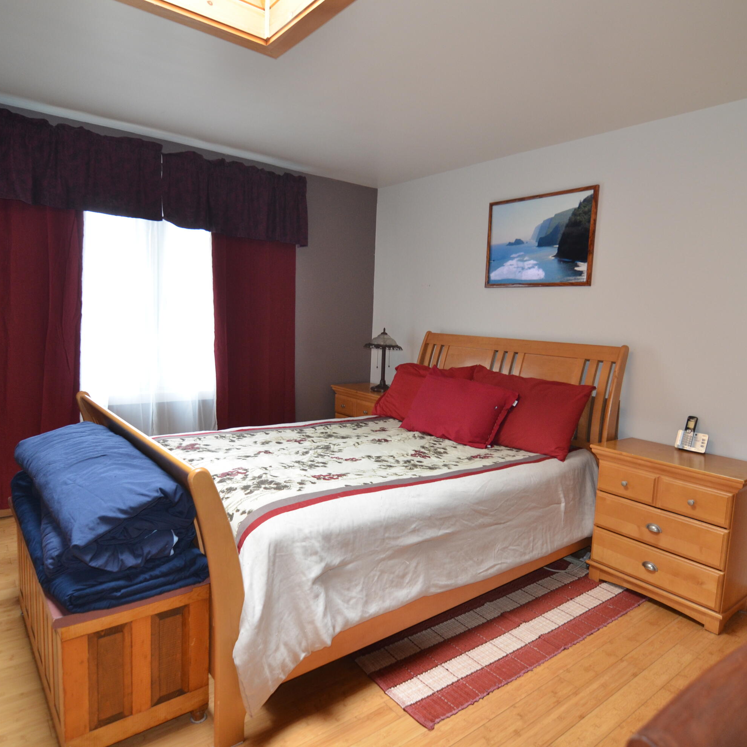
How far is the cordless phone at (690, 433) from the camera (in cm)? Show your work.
Edges: (696, 416), (689, 450)
Actual span across the line of sight ~ 17.7 cm
Span in the image = sqrt((696 - 689)**2 + (450 - 416)**2) = 35 px
Focal length ~ 500 px
Depth = focal length * actual span / span in the image = 500 * 17.7 / 35 = 252.9 cm
